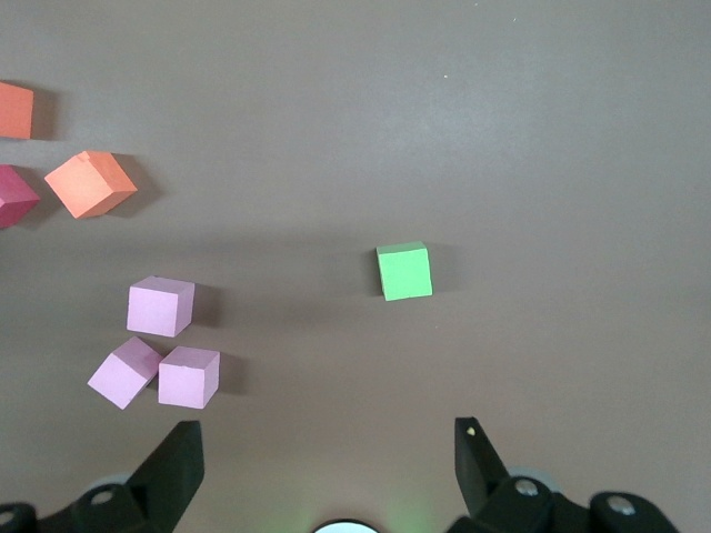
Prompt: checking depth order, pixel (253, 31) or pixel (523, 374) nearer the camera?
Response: pixel (253, 31)

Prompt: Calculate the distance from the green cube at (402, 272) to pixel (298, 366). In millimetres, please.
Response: about 219 mm

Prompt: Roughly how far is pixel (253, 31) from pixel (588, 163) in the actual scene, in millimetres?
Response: about 454 mm

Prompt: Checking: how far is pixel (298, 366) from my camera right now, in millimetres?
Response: about 623 mm

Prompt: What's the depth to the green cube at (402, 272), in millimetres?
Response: about 527 mm

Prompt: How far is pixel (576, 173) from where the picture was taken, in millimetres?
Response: about 552 mm

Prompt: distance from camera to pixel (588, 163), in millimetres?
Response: about 549 mm

